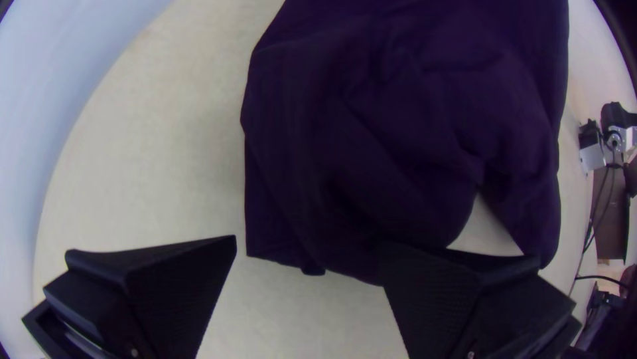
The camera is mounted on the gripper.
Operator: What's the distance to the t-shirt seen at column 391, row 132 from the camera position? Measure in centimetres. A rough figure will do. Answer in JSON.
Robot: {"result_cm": 11}
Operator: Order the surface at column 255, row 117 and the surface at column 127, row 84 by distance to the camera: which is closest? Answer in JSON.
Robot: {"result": "surface at column 255, row 117"}
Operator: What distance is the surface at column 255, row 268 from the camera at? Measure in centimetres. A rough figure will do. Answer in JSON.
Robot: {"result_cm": 16}
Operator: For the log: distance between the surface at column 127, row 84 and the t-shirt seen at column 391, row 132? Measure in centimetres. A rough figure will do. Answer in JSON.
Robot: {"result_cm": 28}
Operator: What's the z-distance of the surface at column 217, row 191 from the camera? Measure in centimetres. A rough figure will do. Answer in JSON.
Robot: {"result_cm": 17}
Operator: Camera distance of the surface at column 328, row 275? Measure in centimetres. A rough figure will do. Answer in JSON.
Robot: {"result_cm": 16}
